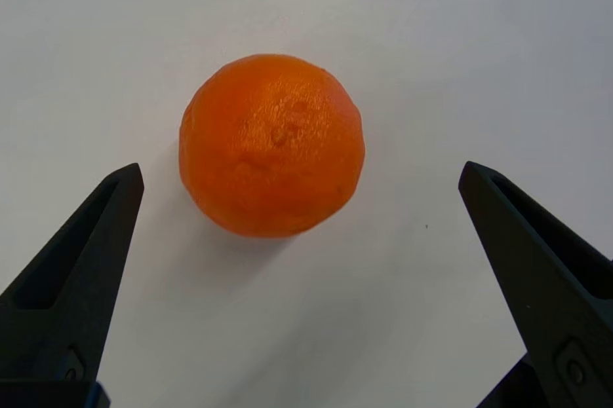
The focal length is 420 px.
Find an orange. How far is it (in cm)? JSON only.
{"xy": [270, 134], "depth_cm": 13.9}
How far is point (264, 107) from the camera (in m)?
0.140
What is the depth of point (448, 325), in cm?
23.1
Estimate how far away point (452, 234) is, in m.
0.231
